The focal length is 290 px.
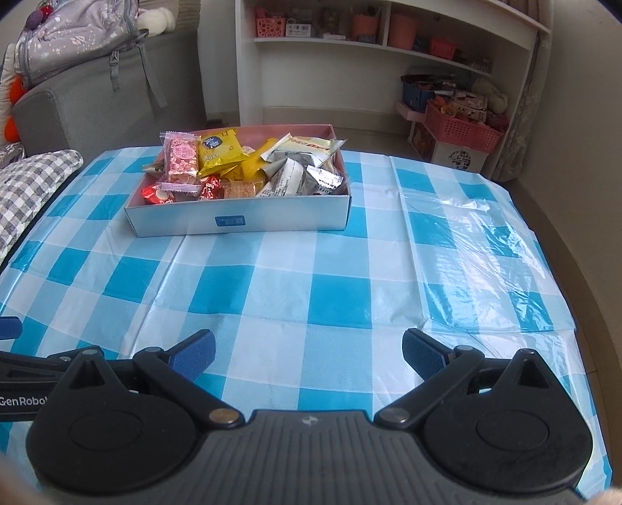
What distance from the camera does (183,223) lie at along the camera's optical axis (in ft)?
0.99

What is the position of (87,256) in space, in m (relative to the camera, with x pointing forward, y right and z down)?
(0.285, -0.276, -0.009)

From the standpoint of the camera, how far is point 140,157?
440 millimetres

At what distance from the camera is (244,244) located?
11.94 inches

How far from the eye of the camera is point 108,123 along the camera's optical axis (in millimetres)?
516

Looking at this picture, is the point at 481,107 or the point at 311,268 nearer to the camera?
the point at 311,268

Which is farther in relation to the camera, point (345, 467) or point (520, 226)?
point (520, 226)

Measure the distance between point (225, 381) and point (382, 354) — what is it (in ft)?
0.42

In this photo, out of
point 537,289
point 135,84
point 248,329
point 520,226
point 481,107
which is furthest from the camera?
point 481,107

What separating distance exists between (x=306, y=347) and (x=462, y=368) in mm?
167

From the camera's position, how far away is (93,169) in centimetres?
41.6

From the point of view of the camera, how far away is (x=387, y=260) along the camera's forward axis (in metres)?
0.29

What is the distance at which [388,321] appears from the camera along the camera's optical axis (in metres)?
0.25

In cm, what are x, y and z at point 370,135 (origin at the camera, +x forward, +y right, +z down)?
(126.0, 29.5, -61.3)

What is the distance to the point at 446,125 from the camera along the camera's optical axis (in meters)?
0.86

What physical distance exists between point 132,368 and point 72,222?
1.314 ft

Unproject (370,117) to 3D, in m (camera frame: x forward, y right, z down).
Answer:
(1.247, 0.299, -0.705)

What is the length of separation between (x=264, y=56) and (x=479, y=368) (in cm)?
136.1

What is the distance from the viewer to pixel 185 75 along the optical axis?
847mm

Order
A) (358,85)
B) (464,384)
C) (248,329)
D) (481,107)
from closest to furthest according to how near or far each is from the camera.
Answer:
(464,384) < (248,329) < (481,107) < (358,85)

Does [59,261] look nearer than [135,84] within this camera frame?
Yes

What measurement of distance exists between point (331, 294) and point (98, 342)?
233mm

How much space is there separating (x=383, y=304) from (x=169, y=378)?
21.9 cm
